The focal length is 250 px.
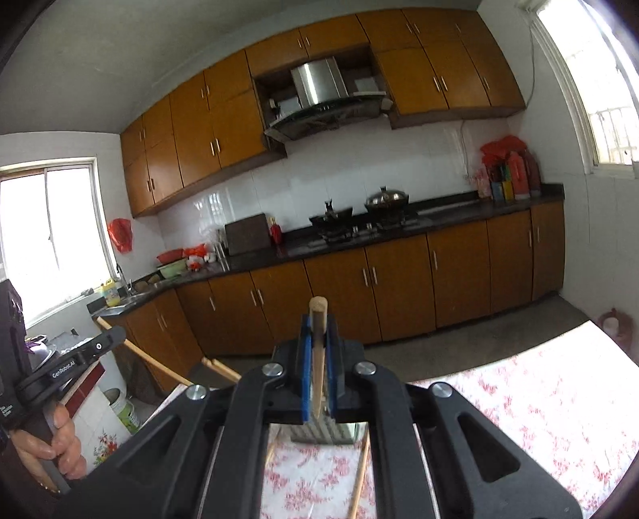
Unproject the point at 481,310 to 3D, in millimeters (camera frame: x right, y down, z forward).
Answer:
(1106, 348, 1401)

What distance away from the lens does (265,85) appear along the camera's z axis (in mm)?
1606

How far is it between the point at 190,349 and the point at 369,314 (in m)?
1.497

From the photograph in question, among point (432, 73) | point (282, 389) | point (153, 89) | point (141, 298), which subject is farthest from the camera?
point (153, 89)

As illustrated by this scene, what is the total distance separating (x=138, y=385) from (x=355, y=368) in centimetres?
217.5

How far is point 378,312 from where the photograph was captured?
153.5 centimetres

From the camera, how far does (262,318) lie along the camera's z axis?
1.695 m

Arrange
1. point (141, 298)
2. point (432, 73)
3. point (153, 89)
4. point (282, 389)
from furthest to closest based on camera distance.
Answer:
point (153, 89) > point (141, 298) > point (432, 73) > point (282, 389)

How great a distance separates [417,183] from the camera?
180.5 centimetres

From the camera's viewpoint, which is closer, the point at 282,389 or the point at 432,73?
the point at 282,389

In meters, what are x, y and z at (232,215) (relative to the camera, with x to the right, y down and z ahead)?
(-0.799, -0.411, 2.164)

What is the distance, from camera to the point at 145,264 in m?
2.090

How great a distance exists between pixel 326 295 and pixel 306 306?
0.536ft

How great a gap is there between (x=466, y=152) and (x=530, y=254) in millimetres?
976

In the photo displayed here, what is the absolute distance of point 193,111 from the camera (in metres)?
1.576

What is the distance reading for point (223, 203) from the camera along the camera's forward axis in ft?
7.078

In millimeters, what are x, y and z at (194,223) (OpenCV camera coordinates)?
(-1276, -365, 2277)

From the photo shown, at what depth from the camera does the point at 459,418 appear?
54 mm

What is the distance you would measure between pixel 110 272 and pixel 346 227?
2187 millimetres

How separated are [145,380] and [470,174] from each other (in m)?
3.036

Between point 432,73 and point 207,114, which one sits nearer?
point 432,73

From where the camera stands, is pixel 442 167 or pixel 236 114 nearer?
pixel 236 114

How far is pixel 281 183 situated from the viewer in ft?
6.589
